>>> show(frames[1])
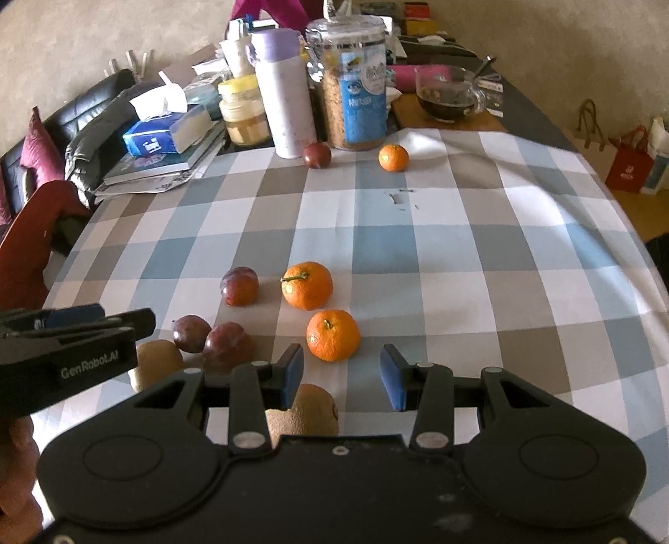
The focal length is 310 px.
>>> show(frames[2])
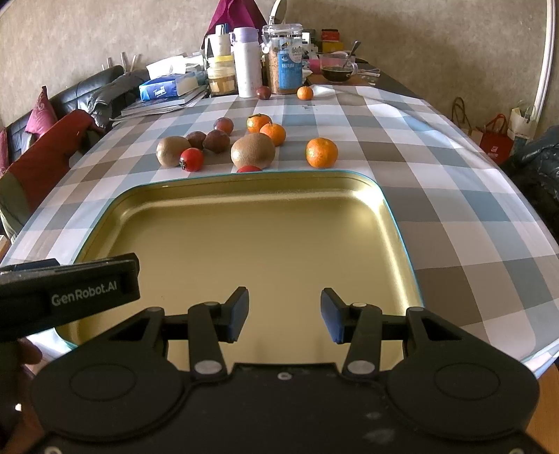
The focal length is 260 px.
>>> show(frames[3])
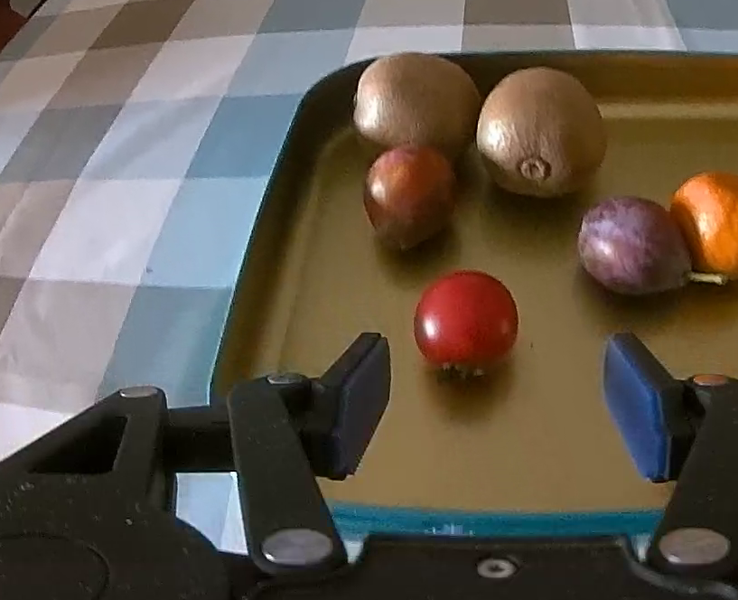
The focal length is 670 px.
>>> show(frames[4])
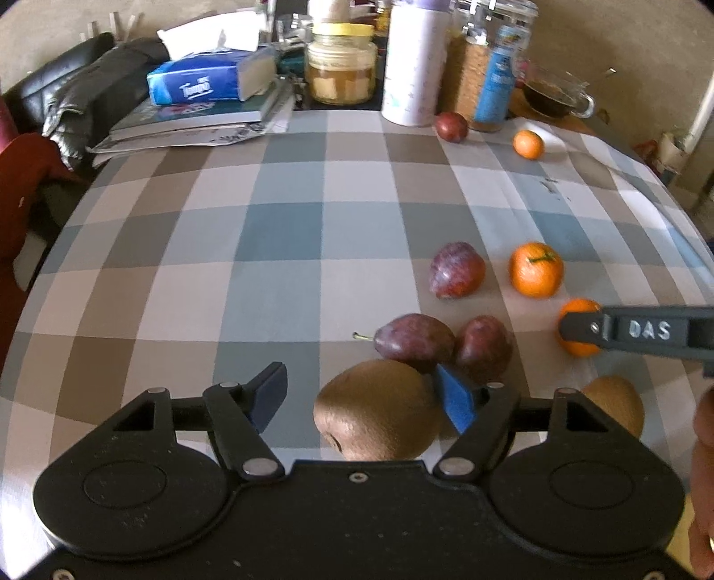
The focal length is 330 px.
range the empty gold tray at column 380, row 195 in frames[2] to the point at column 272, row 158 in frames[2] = 150 millimetres
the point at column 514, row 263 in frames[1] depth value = 283 millimetres
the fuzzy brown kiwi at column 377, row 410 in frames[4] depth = 133 millimetres
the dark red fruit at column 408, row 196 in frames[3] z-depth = 248 millimetres
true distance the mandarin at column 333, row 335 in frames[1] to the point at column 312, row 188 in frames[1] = 221 millimetres
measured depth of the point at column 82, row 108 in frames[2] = 1357 millimetres
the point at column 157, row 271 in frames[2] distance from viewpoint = 230 millimetres
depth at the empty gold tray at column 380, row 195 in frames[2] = 253 millimetres
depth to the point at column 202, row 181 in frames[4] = 286 millimetres
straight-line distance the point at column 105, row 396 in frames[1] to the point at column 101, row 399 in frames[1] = 8 millimetres
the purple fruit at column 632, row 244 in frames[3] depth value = 216 millimetres
